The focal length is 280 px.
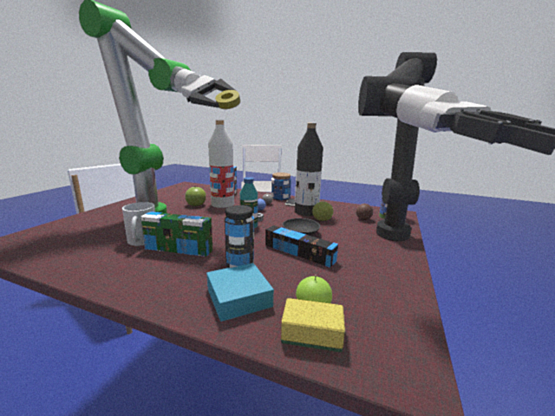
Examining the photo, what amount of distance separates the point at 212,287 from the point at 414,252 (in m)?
0.53

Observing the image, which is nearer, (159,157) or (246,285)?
(246,285)

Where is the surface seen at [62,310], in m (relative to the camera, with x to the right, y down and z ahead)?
(-1.292, 0.619, 1.684)

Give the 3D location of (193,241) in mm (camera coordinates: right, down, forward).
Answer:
(-202, 81, 675)

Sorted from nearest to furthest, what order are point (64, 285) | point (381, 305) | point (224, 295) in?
point (224, 295)
point (381, 305)
point (64, 285)

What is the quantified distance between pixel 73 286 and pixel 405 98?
2.322 ft

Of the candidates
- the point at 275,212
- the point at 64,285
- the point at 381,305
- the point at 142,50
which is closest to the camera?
the point at 381,305

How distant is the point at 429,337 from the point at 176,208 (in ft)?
2.83

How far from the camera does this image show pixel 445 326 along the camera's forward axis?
5.382 ft

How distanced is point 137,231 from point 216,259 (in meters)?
0.23

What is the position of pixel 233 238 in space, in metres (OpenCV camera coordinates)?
(-0.093, 0.065, 0.592)

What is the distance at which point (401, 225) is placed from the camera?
0.80 meters

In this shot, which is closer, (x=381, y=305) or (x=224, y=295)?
(x=224, y=295)

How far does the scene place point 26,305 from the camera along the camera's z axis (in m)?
1.72

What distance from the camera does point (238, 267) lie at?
0.57 meters

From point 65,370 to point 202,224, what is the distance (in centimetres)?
125.7

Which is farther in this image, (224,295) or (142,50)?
(142,50)

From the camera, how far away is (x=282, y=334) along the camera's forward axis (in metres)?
0.42

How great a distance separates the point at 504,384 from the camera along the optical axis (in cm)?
128.8

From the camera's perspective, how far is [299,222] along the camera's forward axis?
0.87m

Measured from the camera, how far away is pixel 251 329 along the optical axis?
45.4 centimetres

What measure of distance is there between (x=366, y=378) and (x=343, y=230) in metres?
0.52

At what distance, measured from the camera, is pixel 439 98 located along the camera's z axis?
0.42 metres
